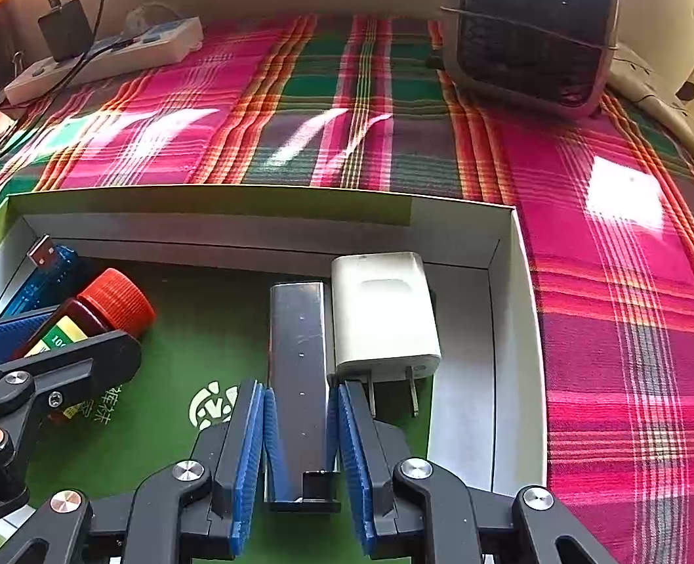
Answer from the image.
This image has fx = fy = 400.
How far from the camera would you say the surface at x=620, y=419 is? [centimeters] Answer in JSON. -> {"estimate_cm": 12.2}
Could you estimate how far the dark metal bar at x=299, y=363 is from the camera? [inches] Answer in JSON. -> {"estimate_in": 4.9}
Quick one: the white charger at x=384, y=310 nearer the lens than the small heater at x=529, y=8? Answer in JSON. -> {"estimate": true}
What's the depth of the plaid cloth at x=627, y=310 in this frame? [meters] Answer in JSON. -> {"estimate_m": 0.151}
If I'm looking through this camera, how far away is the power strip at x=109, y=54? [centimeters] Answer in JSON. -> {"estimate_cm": 30.3}
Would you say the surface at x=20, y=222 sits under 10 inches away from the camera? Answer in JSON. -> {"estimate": true}
